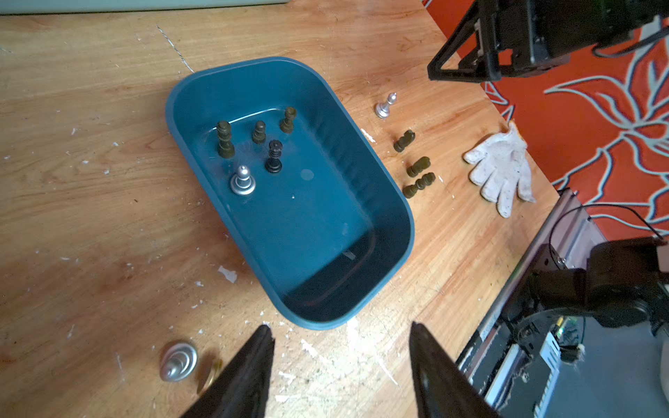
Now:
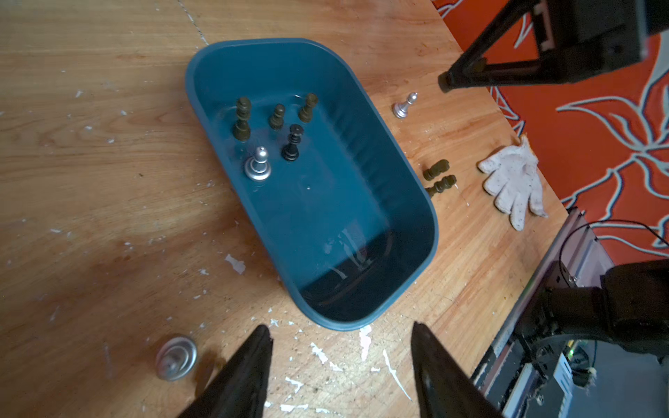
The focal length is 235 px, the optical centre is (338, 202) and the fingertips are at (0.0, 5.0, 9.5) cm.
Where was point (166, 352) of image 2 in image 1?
[169, 357]
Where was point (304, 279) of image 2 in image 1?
[290, 284]
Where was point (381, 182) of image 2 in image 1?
[362, 185]
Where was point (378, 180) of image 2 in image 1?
[360, 183]
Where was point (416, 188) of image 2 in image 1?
[392, 189]
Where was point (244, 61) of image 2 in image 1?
[221, 85]
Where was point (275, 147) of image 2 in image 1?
[260, 161]
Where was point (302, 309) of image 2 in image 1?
[285, 314]
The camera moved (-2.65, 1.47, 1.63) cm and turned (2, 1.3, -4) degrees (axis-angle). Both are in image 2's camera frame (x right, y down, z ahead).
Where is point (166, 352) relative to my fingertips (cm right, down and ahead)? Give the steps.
Same point in image 1: (169, 357)
Lens distortion: small, but non-square pixels can throw off triangulation
Depth: about 16.0 cm
Right of the camera: about -11.8 cm
Down from the camera: about 9.6 cm
From the fingertips = (right, down, depth) - fingertips = (-11.8, 9.6, 16.0) - (0.0, 5.0, 9.5) = (-11.8, 4.6, 6.5) cm
Is that point where the fingertips would close? no
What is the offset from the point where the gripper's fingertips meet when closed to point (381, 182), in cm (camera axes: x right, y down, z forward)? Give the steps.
Same point in image 1: (362, 185)
Lens distortion: small
Without the rotation = (362, 185) rotated by (-2, -1.3, 4) degrees = (357, 195)
Parallax in x = 357 - 381 = -24 px
Pixels from centre = 357 - 338 = 19 px
Depth = (focal length * move right - pixels from centre * move ahead) / parallax = (235 * (-2.65) - 19 * 1.63) / (-24) = (-622.75 - 30.97) / (-24) = -653.72 / (-24) = 27.2 cm
Right of the camera: about 5.1 cm
Down from the camera: about -2.2 cm
From the fingertips = (right, down, depth) - fingertips = (5.1, -2.2, 27.2) - (0.0, 5.0, 9.5) = (5.1, -7.2, 17.7) cm
Is that point where the fingertips would close? no
